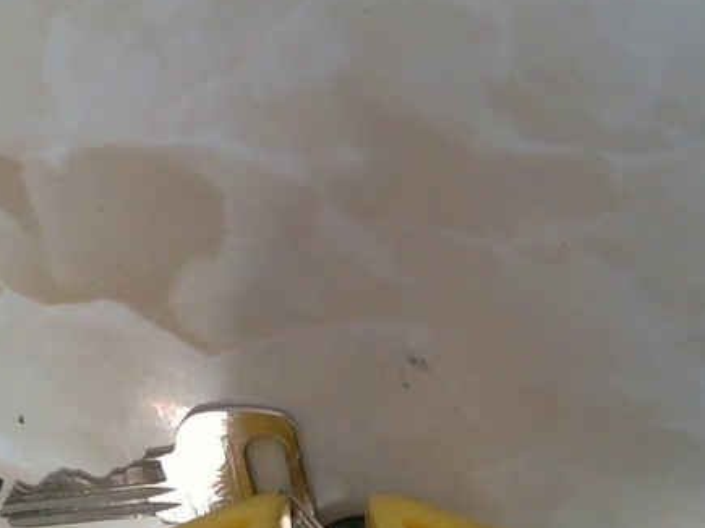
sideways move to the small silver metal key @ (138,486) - left: 3.1 cm
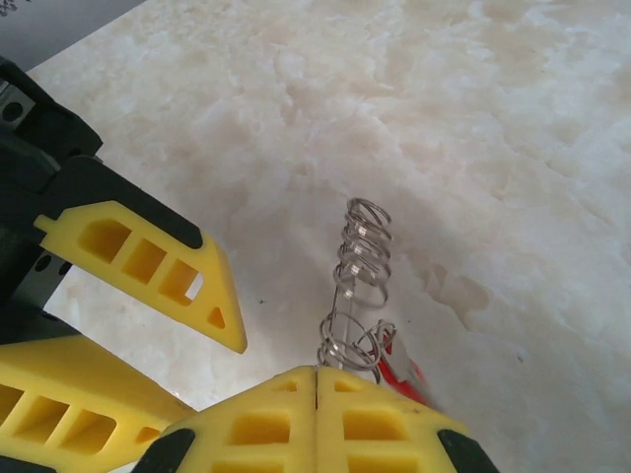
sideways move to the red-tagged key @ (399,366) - right: 4.9 cm
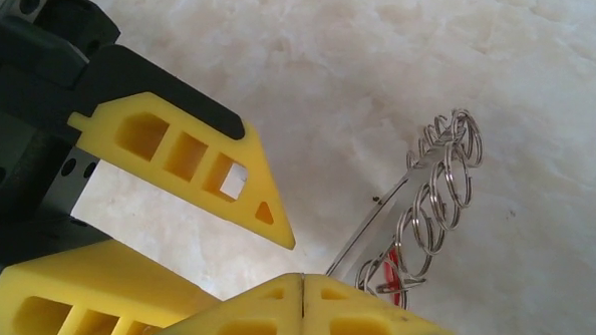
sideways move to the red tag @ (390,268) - right: 4.9 cm
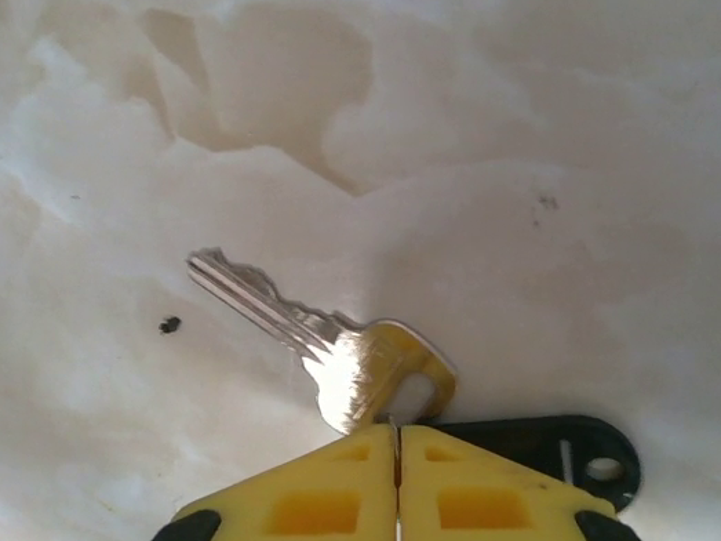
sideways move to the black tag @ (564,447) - right: 2.8 cm
